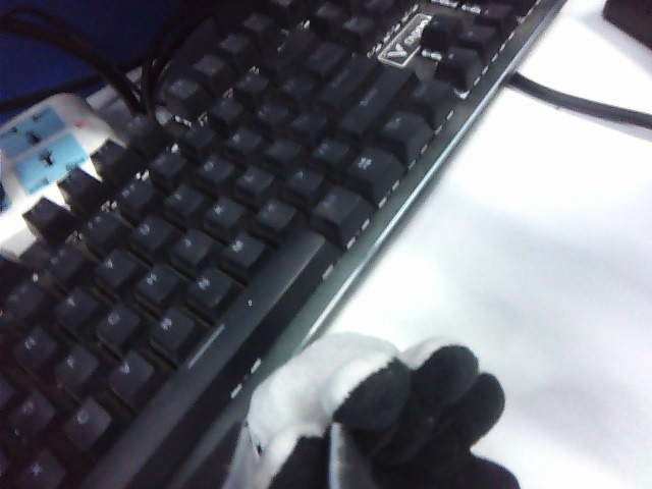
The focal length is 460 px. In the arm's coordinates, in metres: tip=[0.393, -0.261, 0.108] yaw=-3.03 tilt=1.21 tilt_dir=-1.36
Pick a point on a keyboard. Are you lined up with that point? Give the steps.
Keyboard: at (186, 267)
Spot straight below the gripper: (297, 439)
Offset right in the image ≈ -0.057 m
Offset up in the image ≈ 0.074 m
Image right, in the arm's axes = (cos(yaw), sin(yaw)) = (cos(-3.03), sin(-3.03)) = (-0.994, -0.111)
Image up, in the arm's axes = (-sin(yaw), cos(yaw)) = (0.111, -0.994)
Move = offset right × image right + offset up × image up = -0.057 × (-0.994, -0.111) + 0.074 × (0.111, -0.994) = (0.065, -0.067) m
Goal = tip + move = (0.393, -0.261) + (0.065, -0.067) = (0.458, -0.328) m
Length of the move = √(0.065² + (-0.067)²) = 0.093 m
Lined up (within 0.02 m)? 0.093 ≥ 0.02, so no
